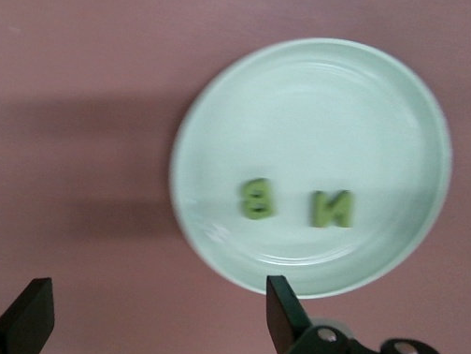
How far is the green plate from where the picture was taken?
A. 9.0 centimeters
B. 15.5 centimeters
C. 26.9 centimeters
Answer: C
29 centimeters of clearance, enough for the green plate?
A. Yes
B. No
Answer: A
